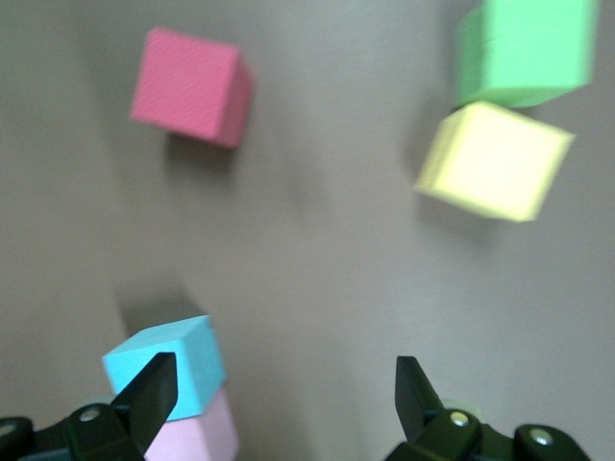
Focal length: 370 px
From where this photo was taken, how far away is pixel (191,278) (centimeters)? 32 cm
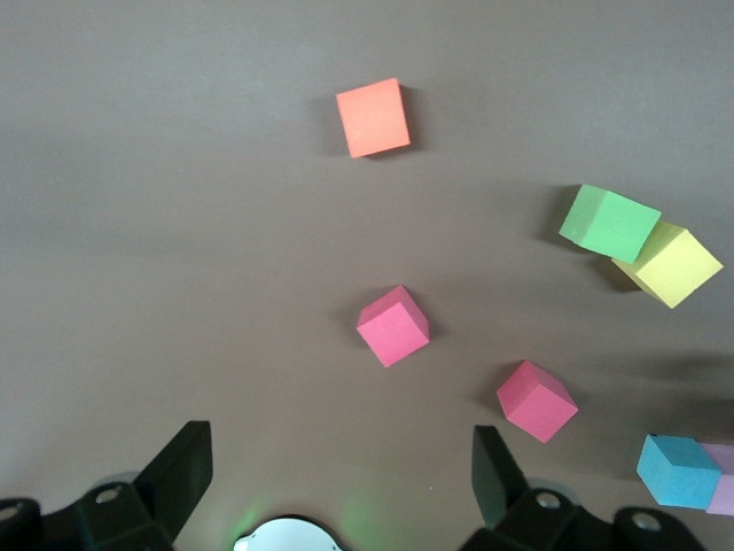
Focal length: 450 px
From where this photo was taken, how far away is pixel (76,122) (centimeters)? 51 cm
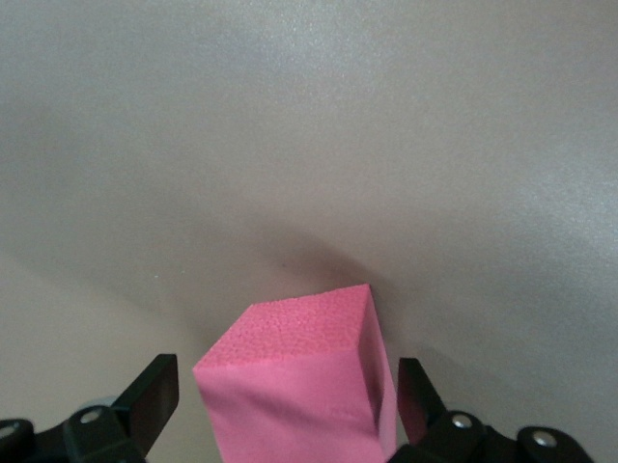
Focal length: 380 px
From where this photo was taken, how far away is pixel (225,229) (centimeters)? 18 cm
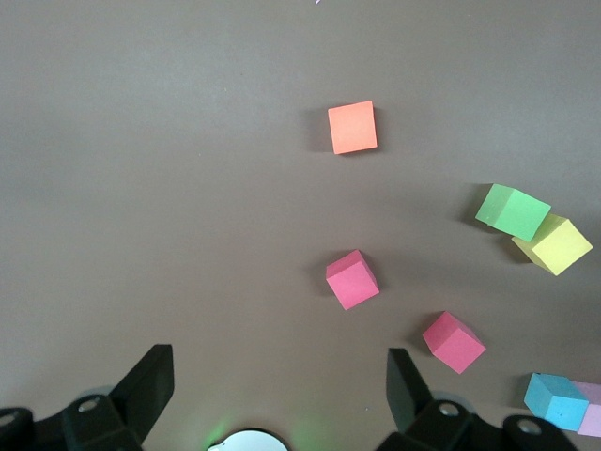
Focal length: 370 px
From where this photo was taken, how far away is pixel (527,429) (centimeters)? 9 cm
